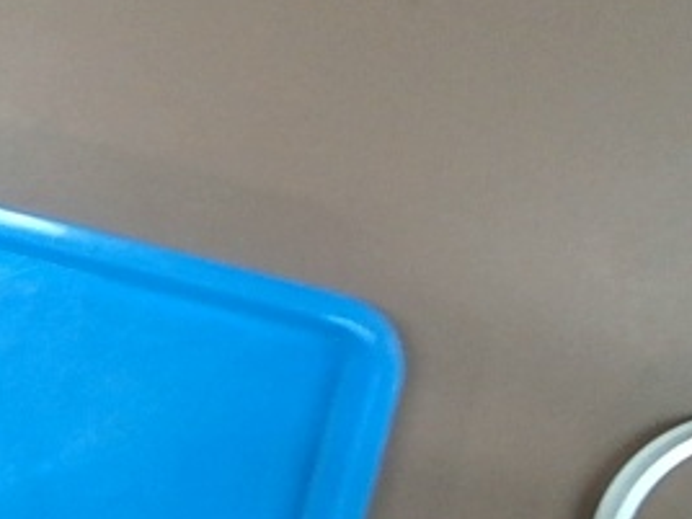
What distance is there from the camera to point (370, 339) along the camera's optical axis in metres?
0.51

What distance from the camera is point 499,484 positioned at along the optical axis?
55.6 centimetres

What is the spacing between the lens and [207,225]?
532 mm

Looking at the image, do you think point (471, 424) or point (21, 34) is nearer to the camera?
point (21, 34)

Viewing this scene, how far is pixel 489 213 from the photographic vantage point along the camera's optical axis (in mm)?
552

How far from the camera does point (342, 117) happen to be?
1.773 feet

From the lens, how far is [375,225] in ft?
1.78

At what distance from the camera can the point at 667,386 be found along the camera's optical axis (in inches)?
22.32

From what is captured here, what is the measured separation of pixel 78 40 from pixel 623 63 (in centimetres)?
28.8

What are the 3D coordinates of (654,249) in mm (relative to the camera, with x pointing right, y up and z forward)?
(159, 5, 564)

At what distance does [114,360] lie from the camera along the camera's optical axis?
20.69 inches

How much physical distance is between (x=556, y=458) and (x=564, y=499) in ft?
0.07

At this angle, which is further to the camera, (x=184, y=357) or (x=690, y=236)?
(x=690, y=236)

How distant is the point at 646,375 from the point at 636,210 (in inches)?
3.46

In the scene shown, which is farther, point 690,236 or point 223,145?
point 690,236

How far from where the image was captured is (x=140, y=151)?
1.726 feet

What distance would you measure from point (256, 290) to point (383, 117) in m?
0.12

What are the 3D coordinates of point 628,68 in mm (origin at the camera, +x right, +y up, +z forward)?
(145, 100, 560)

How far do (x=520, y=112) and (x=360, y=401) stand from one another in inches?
6.88

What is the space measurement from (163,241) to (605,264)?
0.769 feet

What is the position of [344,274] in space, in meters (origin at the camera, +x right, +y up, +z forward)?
(-0.003, -0.008, 0.542)
